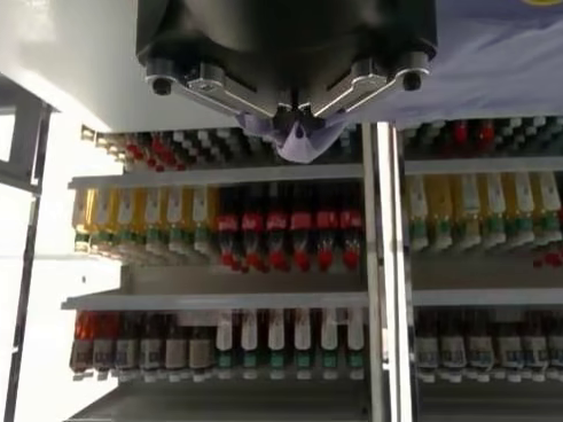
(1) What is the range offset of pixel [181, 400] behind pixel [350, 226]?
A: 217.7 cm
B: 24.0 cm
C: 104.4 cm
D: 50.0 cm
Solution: B
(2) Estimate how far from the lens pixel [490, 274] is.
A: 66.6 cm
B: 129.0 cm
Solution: B
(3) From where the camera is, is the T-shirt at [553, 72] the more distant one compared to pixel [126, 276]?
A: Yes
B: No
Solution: B
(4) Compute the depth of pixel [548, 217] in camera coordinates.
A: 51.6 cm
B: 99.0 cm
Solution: B
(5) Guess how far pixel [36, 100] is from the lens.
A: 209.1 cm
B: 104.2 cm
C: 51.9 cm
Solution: B
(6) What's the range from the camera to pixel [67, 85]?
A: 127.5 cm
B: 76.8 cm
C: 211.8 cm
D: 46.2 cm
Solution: D
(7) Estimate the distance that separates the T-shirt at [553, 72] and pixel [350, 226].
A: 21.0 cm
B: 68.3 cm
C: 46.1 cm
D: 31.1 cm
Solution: B
